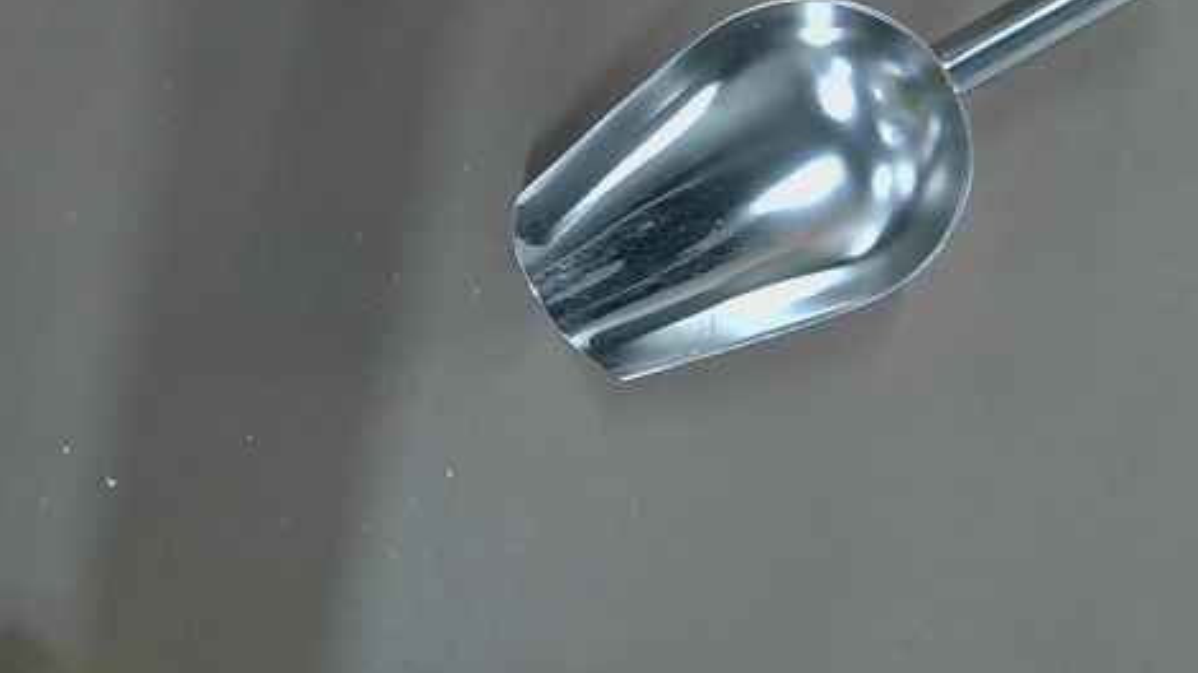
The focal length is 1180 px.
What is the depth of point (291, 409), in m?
0.407
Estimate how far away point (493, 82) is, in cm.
40.0
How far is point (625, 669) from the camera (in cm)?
40.8
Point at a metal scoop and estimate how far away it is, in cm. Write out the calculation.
Position in the image: (776, 179)
Edges: (856, 3), (942, 246)
Size in pixels = √((942 - 856)² + (246 - 3)²) = 258 px
Physical size ≈ 8.0 cm
Distance = focal length × physical size / size in pixels = 1180 × 8.0 / 258 = 36.6 cm
